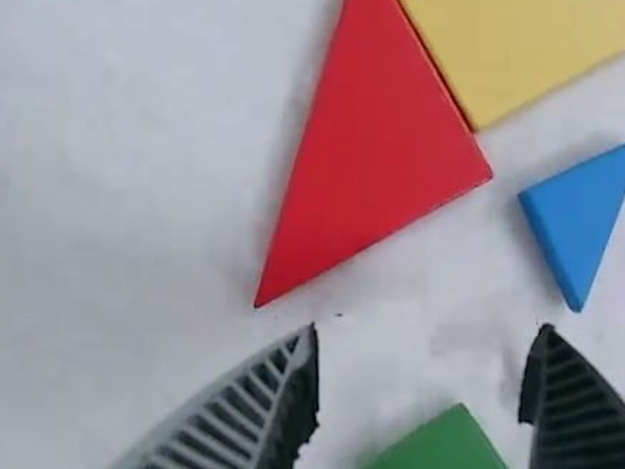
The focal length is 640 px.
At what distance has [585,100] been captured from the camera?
163 mm

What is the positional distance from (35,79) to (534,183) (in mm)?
131

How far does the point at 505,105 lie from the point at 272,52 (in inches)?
2.39

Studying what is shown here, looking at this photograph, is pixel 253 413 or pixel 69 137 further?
pixel 69 137

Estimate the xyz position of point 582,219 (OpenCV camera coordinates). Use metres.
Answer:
(0.066, -0.004, 0.153)

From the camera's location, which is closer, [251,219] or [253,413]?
[253,413]

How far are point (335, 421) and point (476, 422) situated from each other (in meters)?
0.036

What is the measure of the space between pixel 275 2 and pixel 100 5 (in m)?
0.045

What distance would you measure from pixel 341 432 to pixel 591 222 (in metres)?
0.081

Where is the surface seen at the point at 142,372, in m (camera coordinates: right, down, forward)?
(-0.043, 0.035, 0.168)

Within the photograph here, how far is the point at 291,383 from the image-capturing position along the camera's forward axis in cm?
10.7

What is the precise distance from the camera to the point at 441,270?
164mm

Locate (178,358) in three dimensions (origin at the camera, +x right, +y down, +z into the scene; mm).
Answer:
(-34, 32, 168)

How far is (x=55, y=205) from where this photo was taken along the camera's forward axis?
0.170 m

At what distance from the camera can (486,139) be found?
0.538 ft

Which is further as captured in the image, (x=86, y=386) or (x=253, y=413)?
(x=86, y=386)

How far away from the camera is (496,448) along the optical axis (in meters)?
0.162

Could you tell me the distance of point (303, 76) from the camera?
0.167m

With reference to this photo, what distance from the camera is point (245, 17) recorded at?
0.169 m

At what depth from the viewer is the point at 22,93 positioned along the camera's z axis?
0.172m
